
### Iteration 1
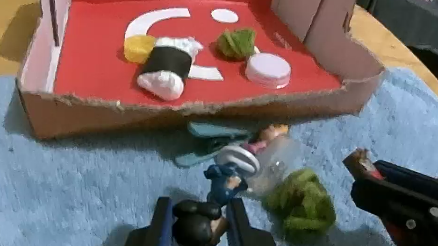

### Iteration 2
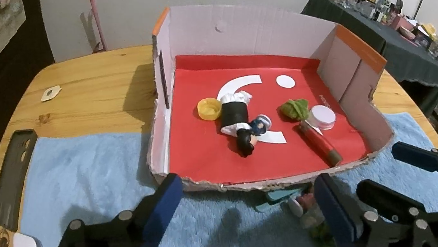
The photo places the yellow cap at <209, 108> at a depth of 24 cm.
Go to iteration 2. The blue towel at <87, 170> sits 16 cm from the camera.
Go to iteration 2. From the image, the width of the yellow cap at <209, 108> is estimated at 3 cm.
